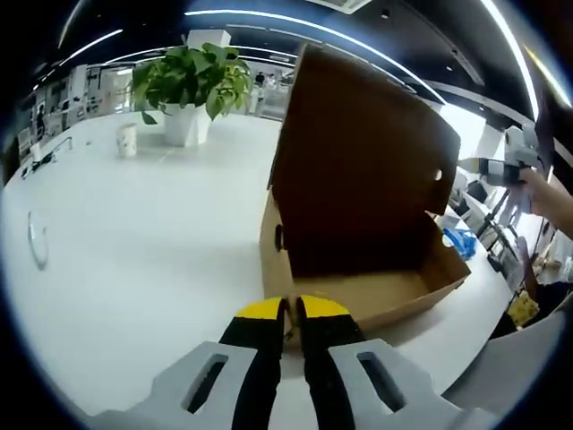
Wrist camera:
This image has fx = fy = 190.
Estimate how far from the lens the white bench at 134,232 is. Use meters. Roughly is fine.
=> ~0.20 meters.
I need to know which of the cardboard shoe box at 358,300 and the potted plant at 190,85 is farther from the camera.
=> The potted plant.
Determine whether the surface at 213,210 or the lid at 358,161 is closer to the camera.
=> The lid at 358,161.
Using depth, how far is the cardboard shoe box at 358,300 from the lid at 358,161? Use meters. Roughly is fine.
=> ~0.17 meters.
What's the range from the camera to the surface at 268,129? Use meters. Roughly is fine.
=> ~0.78 meters.
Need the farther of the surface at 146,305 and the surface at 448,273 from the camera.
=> The surface at 448,273.
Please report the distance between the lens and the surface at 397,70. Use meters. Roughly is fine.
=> ~3.47 meters.
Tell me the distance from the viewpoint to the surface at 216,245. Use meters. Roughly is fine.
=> ~0.24 meters.
